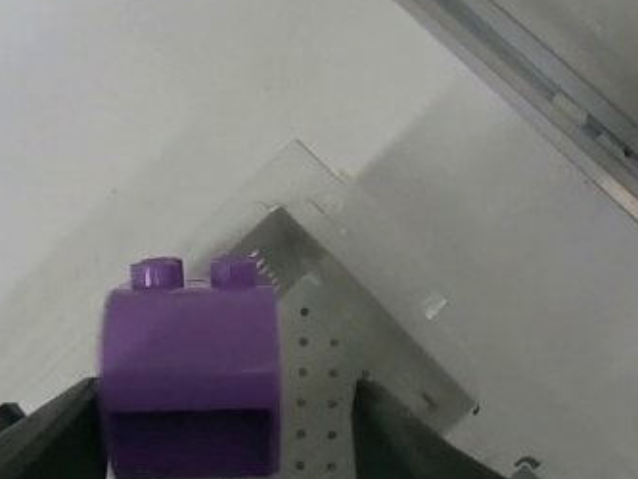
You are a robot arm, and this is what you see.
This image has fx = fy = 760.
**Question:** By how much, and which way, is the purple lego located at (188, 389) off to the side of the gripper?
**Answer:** It comes to 0.7 centimetres to the left.

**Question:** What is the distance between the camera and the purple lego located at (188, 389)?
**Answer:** The camera is 13.5 centimetres from the purple lego located at (188, 389).

